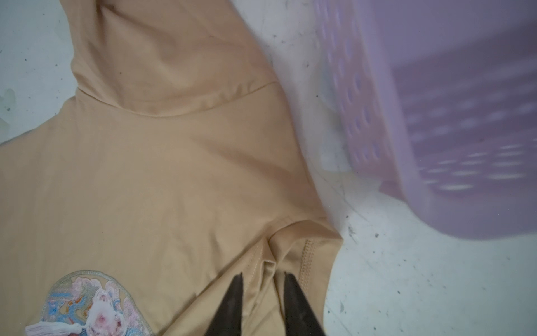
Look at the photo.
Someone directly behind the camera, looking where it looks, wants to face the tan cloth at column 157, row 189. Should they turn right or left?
left
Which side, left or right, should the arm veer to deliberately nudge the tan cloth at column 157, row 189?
left
